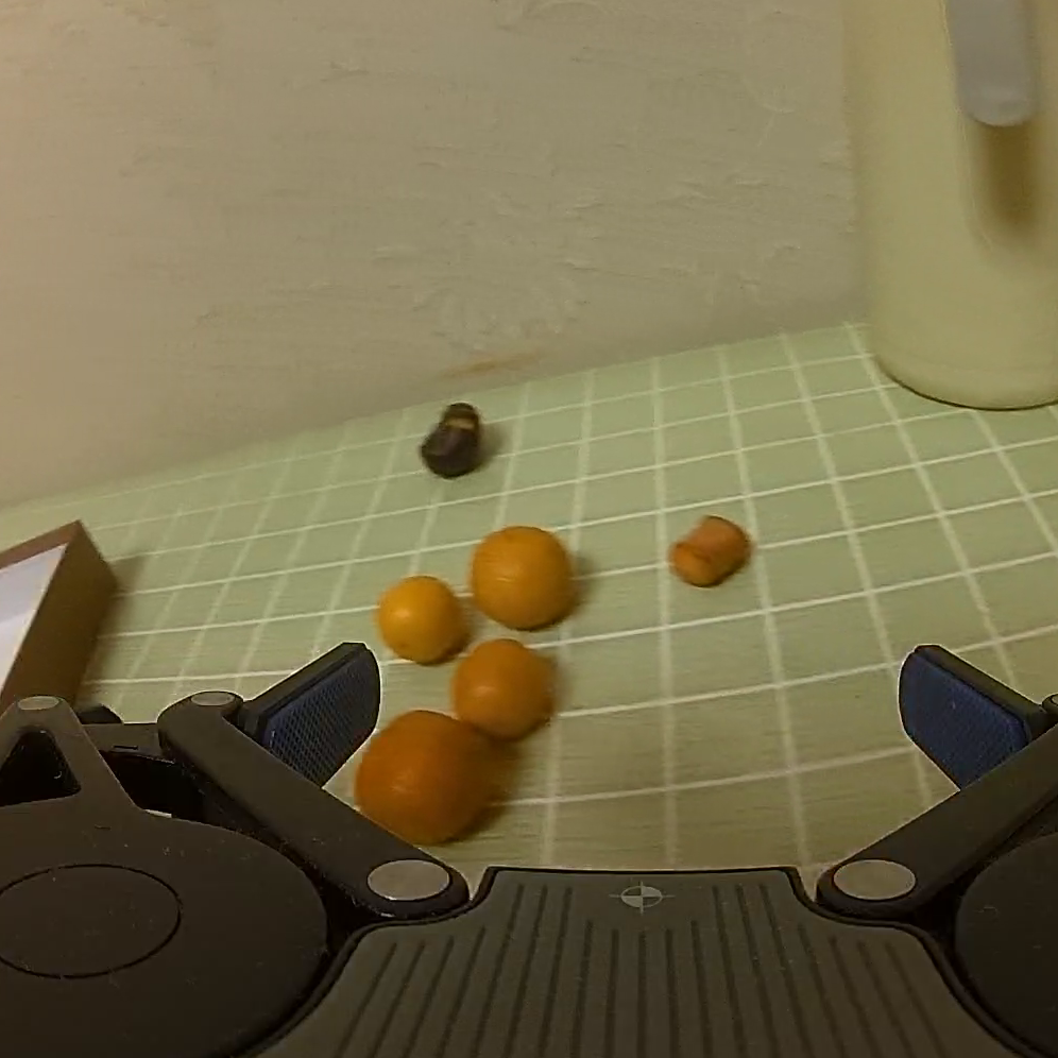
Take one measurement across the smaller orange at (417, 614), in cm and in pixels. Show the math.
True size ~ 3.3 cm
Edge pixels: (397, 583), (444, 657)
Apparent size = sqrt((444 - 397)**2 + (657 - 583)**2) = 88 px
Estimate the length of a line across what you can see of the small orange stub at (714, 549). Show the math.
True size ~ 2.9 cm
Edge pixels: (682, 579), (739, 527)
Apparent size = sqrt((739 - 682)**2 + (579 - 527)**2) = 77 px
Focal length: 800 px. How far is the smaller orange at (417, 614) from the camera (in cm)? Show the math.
Depth = focal length * true size / apparent size = 800 * 3.3 / 88 = 30.0 cm
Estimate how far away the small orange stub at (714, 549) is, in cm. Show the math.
Depth = focal length * true size / apparent size = 800 * 2.9 / 77 = 30.1 cm
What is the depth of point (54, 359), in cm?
47.6
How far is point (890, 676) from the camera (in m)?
0.249
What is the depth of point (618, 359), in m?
0.492
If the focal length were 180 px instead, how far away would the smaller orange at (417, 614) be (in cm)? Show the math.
Depth = focal length * true size / apparent size = 180 * 3.3 / 88 = 6.8 cm
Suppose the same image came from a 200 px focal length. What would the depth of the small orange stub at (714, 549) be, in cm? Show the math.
Depth = focal length * true size / apparent size = 200 * 2.9 / 77 = 7.5 cm
